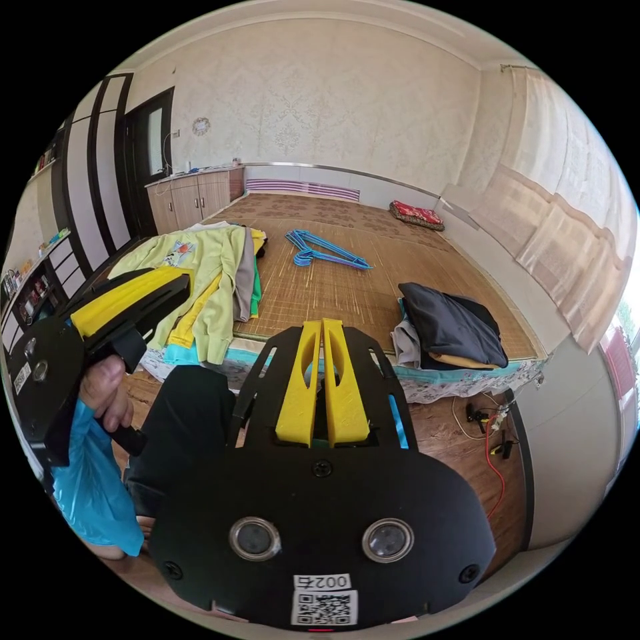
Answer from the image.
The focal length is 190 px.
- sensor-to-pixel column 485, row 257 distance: 1.3m
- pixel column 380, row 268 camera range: 0.9m
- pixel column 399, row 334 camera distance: 0.6m
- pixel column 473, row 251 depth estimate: 1.5m
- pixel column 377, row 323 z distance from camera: 0.7m
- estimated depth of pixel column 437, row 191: 1.9m
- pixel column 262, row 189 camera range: 1.9m
